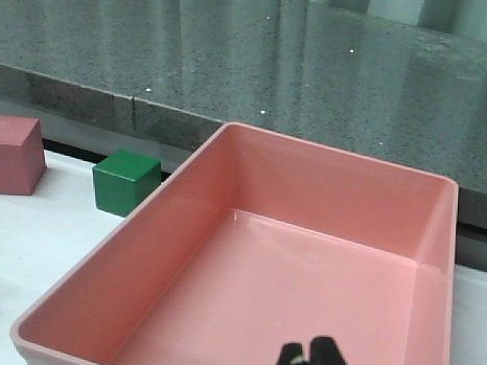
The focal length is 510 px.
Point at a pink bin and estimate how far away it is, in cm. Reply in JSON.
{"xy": [279, 240], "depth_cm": 53.8}
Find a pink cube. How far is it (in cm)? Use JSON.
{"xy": [9, 162], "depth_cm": 51.6}
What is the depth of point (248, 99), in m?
0.595
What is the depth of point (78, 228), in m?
0.512
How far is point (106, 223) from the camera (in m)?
0.525
